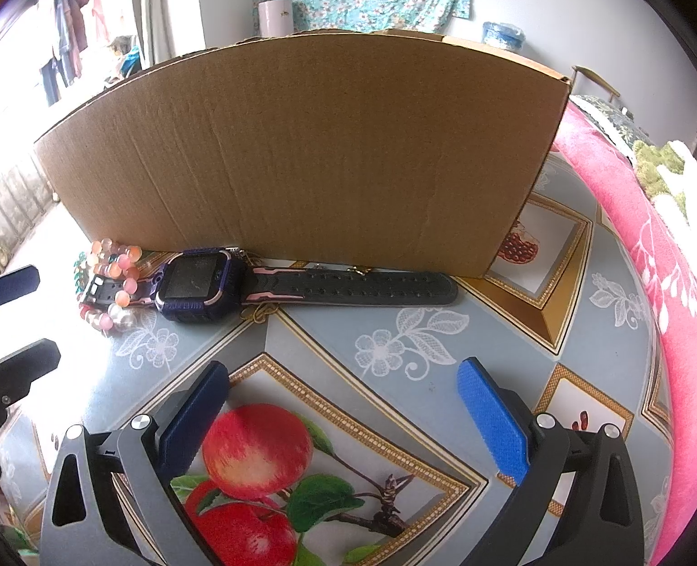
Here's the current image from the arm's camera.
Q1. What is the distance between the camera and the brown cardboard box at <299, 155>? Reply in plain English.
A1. From the lens, the brown cardboard box at <299, 155> is about 10.5 cm away.

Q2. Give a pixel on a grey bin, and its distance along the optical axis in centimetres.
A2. This photo doesn't show any grey bin.

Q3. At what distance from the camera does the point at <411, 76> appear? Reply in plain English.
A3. Looking through the camera, the point at <411, 76> is about 7.1 cm away.

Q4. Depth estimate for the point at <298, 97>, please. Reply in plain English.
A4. The camera sees the point at <298, 97> at a depth of 8.3 cm.

